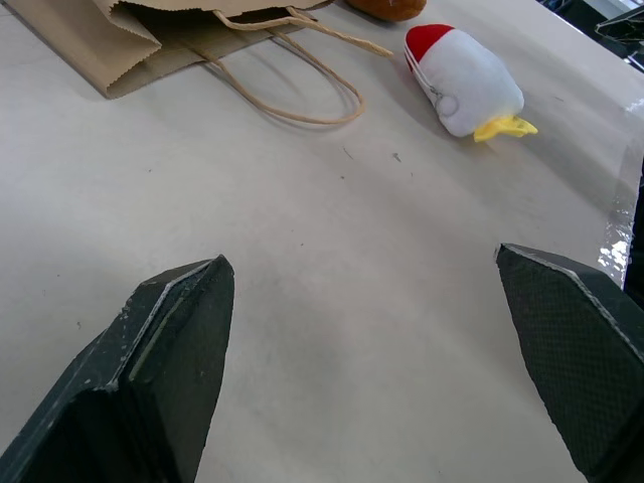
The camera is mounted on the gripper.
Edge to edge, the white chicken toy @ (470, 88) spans 61 mm.
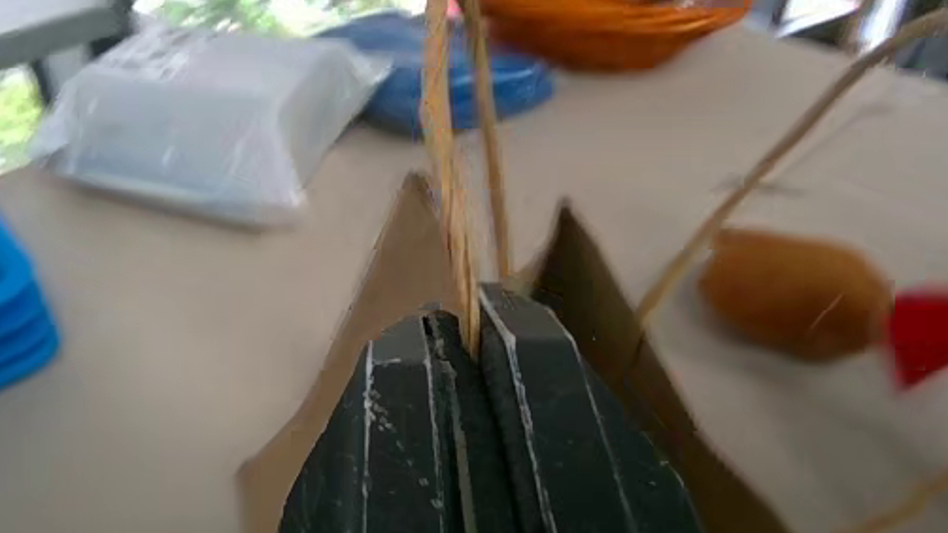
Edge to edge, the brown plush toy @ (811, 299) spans 57 mm.
